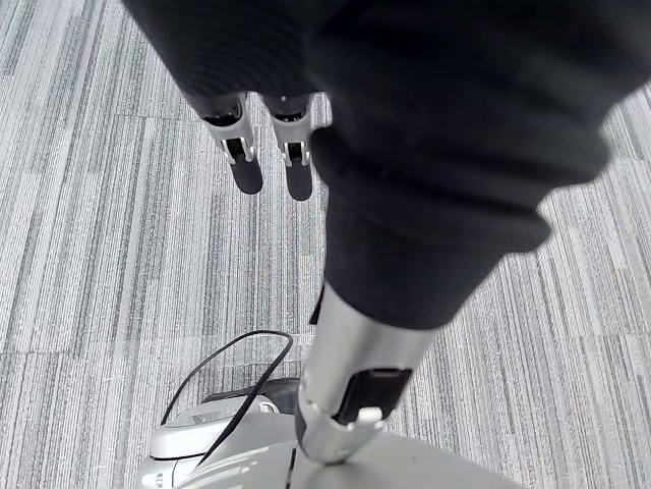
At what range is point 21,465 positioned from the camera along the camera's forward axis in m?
0.48

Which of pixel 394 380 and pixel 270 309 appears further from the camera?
pixel 270 309

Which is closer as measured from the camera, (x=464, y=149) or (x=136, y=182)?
(x=464, y=149)

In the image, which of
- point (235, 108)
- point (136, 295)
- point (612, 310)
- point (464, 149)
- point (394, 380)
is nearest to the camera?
point (464, 149)

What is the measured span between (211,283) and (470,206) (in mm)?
620

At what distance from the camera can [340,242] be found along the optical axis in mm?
59

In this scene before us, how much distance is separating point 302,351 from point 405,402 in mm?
224

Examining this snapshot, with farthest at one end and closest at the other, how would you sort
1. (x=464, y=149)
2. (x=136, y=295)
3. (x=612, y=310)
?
1. (x=612, y=310)
2. (x=136, y=295)
3. (x=464, y=149)

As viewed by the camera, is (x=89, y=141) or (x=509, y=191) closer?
(x=509, y=191)

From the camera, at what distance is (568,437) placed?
645 millimetres

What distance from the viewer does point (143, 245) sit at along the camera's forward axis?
0.61 metres

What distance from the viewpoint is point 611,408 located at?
68.5cm

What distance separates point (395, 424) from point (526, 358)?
0.33 metres

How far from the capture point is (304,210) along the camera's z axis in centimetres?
68.7

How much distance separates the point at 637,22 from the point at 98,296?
719 mm

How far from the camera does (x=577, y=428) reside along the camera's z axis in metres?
0.66

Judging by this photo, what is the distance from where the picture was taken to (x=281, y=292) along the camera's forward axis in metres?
0.62

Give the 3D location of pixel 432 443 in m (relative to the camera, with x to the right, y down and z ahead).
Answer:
(0.188, 0.365, 0.590)

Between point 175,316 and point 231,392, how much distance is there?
176 millimetres

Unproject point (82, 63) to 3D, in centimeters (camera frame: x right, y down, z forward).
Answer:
(-56.9, -42.7, 69.4)

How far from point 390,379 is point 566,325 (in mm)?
843

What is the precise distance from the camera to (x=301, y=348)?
598mm

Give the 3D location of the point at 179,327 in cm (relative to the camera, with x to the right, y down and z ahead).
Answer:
(-28.8, 13.9, 57.2)
